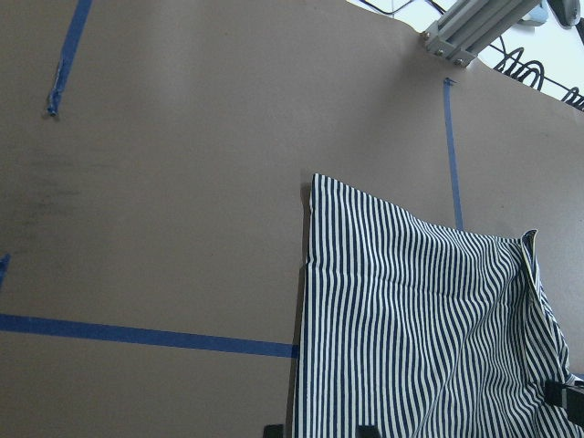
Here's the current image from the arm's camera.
More than 40 cm between the camera and the surface at (125, 178)? (yes/no)
no
In this picture, how far from the camera is the surface at (62, 42) (centimeters)?
33.6 cm
Next: the surface at (140, 377) or the surface at (321, 74), which is closer to the camera?
the surface at (140, 377)
depth check: the surface at (254, 109) vs the surface at (49, 95), which is farther
the surface at (254, 109)
how far away is the surface at (119, 56) from the camera in this shot
Measure in centimeters.
35.3 cm
Could you tell me how far apart the surface at (254, 109) and the surface at (119, 56) really are (centimeters)?
12.1 cm
